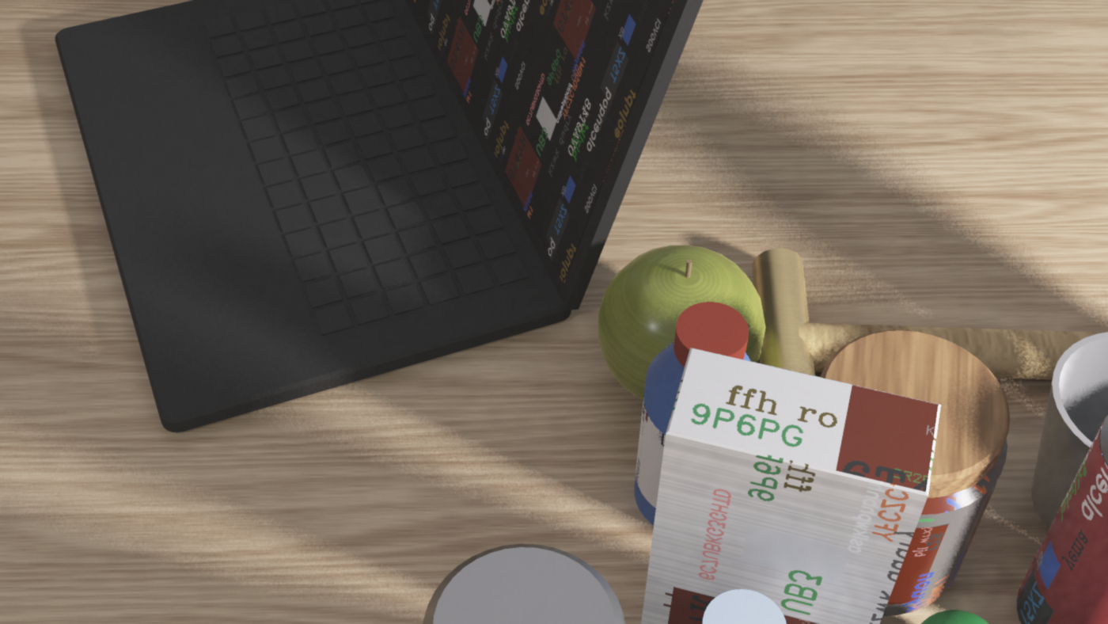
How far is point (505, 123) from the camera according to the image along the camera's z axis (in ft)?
2.659

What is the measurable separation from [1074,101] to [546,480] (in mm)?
419

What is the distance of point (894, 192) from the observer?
2.761 ft

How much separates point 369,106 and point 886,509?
17.74 inches

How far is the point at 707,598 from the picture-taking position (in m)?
0.590

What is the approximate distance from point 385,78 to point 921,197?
0.316 meters

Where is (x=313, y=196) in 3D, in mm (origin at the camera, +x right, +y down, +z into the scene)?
(-131, -63, 812)

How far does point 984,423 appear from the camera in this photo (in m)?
0.604

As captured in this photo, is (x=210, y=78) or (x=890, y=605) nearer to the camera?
(x=890, y=605)

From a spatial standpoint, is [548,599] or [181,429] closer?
[548,599]

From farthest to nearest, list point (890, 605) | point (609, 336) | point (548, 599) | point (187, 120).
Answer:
point (187, 120) → point (609, 336) → point (890, 605) → point (548, 599)

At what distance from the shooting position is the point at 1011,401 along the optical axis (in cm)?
74.7

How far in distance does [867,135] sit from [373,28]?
0.990ft

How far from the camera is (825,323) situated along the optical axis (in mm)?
748

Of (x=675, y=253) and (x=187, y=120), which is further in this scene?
(x=187, y=120)

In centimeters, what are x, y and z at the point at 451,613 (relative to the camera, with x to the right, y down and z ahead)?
(-3.7, 10.9, 54.1)

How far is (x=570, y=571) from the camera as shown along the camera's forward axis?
55.3 centimetres

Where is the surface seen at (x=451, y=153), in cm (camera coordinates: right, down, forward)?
(-5.7, -8.9, 83.7)

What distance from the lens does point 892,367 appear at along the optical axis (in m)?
0.621

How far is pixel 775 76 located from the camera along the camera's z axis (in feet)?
2.967

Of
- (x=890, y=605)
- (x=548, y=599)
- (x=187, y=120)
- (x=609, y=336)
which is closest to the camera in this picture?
(x=548, y=599)

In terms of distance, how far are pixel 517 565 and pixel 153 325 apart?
28.7 centimetres

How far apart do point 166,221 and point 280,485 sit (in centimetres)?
17.9
